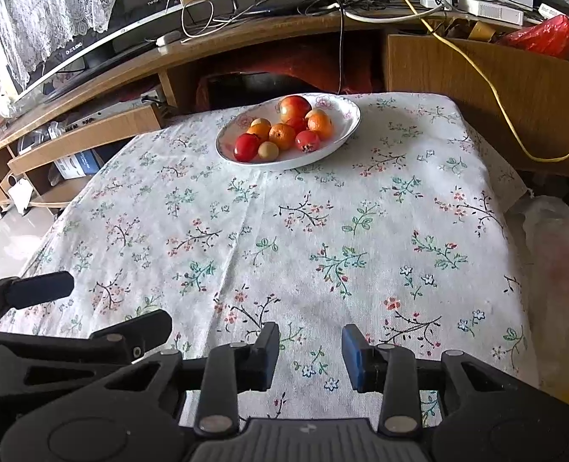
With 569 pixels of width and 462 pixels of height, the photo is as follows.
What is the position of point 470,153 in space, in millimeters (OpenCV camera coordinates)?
(200, -89, 293)

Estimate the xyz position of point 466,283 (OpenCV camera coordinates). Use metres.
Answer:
(0.131, 0.036, 0.197)

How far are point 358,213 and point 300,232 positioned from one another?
0.06 meters

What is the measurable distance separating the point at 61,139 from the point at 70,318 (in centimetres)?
55.9

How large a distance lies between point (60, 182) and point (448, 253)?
111.0 centimetres

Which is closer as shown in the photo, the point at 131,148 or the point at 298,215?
the point at 298,215

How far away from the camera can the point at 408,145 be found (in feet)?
1.09

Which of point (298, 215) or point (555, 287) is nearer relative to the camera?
point (298, 215)

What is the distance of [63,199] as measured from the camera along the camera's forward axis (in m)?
0.77

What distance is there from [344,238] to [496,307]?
13.6 cm

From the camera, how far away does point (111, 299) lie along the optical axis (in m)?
0.27

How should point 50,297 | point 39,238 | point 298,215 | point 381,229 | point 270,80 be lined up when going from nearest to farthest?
point 50,297 → point 381,229 → point 298,215 → point 270,80 → point 39,238

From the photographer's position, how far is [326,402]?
0.564 feet

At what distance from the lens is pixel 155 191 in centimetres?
38.4

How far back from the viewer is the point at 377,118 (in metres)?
0.39

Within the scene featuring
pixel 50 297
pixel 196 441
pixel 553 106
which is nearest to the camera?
pixel 196 441

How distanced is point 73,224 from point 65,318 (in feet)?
0.51

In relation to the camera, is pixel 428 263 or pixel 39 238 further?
pixel 39 238

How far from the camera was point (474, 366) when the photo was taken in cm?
7.0

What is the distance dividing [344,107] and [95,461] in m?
0.41

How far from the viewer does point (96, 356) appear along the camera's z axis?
0.10 meters

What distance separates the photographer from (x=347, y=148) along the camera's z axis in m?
0.36

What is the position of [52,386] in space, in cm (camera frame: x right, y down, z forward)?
(-7.6, 4.7, 7.1)
